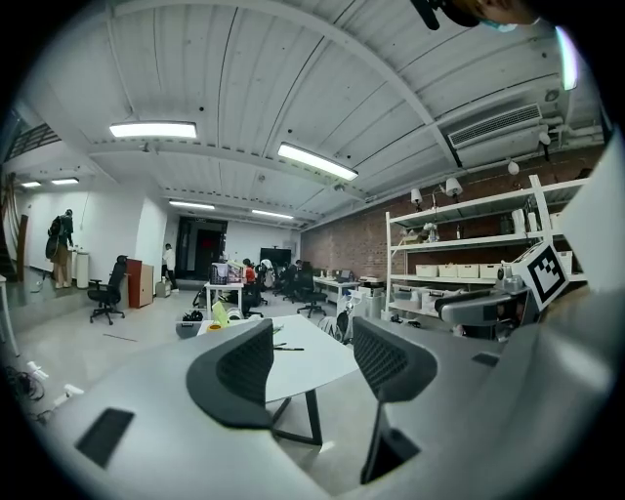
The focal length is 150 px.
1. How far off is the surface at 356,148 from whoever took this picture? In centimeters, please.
approximately 191.7 cm
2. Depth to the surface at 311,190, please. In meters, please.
approximately 3.362 m
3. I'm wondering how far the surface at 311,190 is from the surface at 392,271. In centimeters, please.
approximately 252.2 cm
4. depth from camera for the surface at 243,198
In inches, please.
approximately 149.3 in
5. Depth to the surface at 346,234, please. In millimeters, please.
approximately 3862 mm
